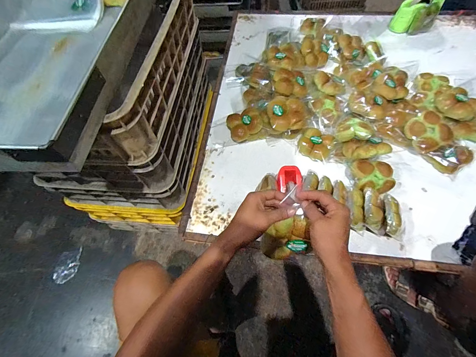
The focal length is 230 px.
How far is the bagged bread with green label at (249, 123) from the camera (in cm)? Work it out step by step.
Endpoints: (227, 127), (265, 119)
Physical span ≈ 13.6 cm
Span in the image = sqrt((265 - 227)^2 + (127 - 119)^2) = 39 px
Distance from the camera = focal length * physical span / span in the image = 230 * 13.6 / 39 = 80.2 cm
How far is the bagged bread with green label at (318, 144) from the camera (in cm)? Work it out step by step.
Endpoints: (299, 137), (331, 151)
Physical span ≈ 11.5 cm
Span in the image = sqrt((331 - 299)^2 + (151 - 137)^2) = 35 px
Distance from the camera = focal length * physical span / span in the image = 230 * 11.5 / 35 = 75.6 cm
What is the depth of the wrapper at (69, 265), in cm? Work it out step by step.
Endpoints: (74, 248), (61, 284)
Physical span ≈ 15.0 cm
Span in the image = sqrt((74 - 61)^2 + (284 - 248)^2) = 38 px
Distance from the camera = focal length * physical span / span in the image = 230 * 15.0 / 38 = 90.8 cm
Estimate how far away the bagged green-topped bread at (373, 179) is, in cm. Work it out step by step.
Endpoints: (350, 172), (393, 172)
Physical span ≈ 12.8 cm
Span in the image = 393 - 350 = 43 px
Distance from the camera = focal length * physical span / span in the image = 230 * 12.8 / 43 = 68.5 cm
